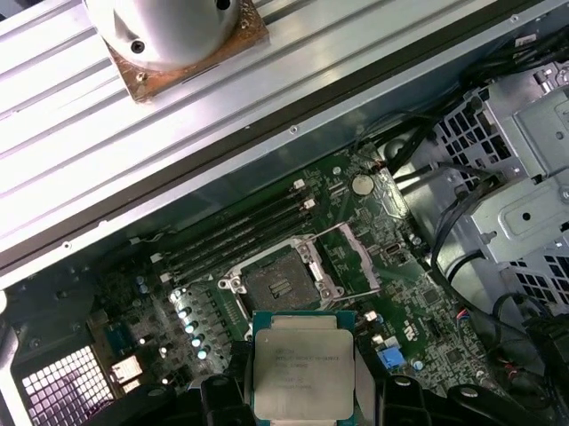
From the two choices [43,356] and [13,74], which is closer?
[43,356]

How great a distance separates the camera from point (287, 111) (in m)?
0.191

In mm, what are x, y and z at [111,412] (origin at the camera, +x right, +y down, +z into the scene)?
(-46, 52, 93)

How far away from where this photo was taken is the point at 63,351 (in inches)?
10.38

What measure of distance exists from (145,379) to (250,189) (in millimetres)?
194

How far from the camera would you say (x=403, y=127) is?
1.167 feet

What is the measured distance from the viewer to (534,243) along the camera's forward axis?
251 mm

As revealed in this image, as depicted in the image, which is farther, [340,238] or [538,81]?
[340,238]

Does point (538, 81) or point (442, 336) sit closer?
point (538, 81)

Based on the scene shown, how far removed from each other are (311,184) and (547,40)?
204mm

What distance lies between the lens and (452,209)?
0.909ft

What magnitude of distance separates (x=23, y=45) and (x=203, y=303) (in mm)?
334

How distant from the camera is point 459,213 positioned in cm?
26.9

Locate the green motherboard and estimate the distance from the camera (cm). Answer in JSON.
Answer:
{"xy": [391, 266], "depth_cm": 33.2}

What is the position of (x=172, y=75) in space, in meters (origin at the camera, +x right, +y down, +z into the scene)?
(-0.114, -0.145, 0.360)

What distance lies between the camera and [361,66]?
1.172ft

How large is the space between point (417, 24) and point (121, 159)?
33.6cm

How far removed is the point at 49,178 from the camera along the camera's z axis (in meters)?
0.359
